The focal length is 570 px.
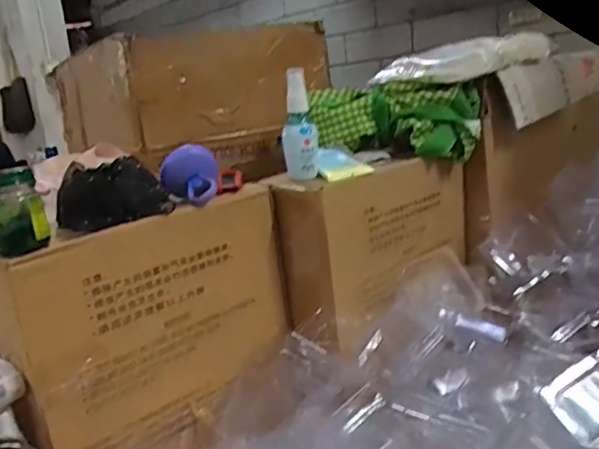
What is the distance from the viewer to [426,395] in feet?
1.941

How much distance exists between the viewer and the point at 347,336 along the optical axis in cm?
62.8

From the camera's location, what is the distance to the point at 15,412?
49.4 cm

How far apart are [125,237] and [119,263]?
0.024 metres

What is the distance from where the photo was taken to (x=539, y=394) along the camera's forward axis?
57.1 cm

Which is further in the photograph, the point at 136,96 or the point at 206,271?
the point at 136,96

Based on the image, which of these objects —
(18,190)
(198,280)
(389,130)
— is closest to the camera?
(18,190)

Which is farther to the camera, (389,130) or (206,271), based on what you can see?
(389,130)

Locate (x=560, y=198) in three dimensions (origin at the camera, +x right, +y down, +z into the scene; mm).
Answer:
(359, -36, 790)

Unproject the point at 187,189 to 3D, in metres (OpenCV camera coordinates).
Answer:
(-0.113, -0.035, 0.581)

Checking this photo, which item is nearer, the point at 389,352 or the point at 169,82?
the point at 389,352

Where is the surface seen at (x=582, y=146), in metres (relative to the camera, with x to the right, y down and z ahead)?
(0.445, -0.122, 0.904)

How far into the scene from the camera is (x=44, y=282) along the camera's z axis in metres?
0.466

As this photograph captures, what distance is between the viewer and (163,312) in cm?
55.3

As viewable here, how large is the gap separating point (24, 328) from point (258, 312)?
243mm

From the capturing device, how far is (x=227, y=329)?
1.993ft

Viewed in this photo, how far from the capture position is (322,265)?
2.020 ft

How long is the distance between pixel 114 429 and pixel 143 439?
0.033 metres

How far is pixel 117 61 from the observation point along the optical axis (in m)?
0.806

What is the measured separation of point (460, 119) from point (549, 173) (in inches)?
9.52

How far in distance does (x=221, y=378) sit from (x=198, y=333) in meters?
0.060

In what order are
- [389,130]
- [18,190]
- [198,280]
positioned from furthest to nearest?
[389,130] > [198,280] > [18,190]

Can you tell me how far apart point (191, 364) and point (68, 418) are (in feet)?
0.407
